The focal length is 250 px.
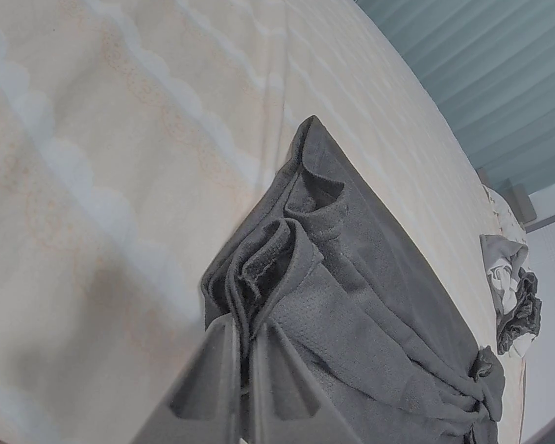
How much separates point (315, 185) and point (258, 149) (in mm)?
42

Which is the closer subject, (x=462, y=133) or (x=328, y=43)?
(x=328, y=43)

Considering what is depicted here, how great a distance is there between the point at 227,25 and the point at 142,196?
0.18 m

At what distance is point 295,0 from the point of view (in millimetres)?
328

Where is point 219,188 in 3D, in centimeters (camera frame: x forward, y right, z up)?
(12.6, -3.0, 1.7)

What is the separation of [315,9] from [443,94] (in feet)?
4.31

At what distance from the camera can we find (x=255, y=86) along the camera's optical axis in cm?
17.5

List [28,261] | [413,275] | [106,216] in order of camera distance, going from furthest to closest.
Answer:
[413,275] → [106,216] → [28,261]

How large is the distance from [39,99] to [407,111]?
0.60 m

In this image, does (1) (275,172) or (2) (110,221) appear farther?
(1) (275,172)

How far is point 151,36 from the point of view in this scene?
12.4 centimetres

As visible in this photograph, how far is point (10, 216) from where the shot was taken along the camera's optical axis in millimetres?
61

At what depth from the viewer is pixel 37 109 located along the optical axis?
0.07 m

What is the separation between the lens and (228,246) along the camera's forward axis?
117 mm

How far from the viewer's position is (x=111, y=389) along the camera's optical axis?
0.228 feet

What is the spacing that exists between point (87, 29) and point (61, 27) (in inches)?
0.62

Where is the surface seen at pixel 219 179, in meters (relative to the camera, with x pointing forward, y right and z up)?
(0.128, -0.030, 0.022)

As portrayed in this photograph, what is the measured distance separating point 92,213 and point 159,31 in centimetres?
13.5

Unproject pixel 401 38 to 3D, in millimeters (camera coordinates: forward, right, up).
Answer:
(1134, 722, 978)

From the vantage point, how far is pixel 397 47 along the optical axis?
1176mm

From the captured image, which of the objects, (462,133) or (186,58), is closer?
(186,58)

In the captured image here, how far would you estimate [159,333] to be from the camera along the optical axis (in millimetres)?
87

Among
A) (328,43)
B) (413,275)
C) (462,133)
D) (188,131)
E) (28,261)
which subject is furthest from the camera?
(462,133)
